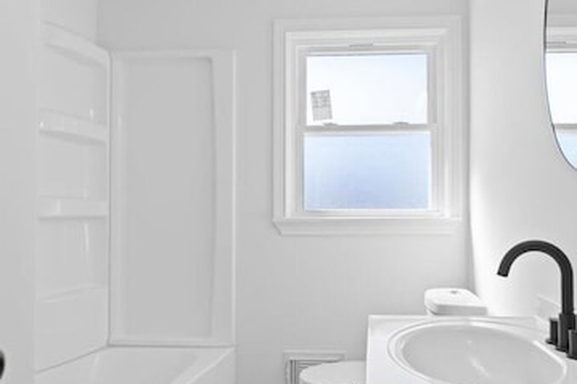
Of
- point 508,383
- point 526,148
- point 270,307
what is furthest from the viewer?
point 270,307

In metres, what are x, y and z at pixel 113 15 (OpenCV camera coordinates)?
(-0.86, -0.88, 2.93)

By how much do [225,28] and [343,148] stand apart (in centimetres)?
82

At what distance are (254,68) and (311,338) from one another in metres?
1.34

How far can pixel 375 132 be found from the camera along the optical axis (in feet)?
8.98

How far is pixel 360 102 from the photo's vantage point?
2787 mm

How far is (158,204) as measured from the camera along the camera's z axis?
2.82 metres

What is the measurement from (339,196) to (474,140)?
707mm

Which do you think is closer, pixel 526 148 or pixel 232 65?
pixel 526 148

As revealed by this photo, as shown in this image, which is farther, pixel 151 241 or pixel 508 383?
pixel 151 241

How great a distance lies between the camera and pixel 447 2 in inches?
105

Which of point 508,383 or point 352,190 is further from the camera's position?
point 352,190

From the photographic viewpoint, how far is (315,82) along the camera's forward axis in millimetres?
2832

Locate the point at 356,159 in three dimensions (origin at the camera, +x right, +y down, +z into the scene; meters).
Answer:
(0.34, -0.16, 2.76)

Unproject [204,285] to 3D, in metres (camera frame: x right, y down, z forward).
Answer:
(-0.40, 0.46, 2.76)

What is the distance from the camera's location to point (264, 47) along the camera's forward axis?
9.09 feet

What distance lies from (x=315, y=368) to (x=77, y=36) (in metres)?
1.85

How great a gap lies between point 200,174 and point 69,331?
920 millimetres

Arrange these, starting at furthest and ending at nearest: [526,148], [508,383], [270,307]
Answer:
[270,307]
[526,148]
[508,383]

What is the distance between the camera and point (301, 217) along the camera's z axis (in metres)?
2.70

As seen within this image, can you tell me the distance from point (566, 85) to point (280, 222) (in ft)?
5.24

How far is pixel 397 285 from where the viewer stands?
2591 millimetres

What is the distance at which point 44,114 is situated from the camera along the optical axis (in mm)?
2401
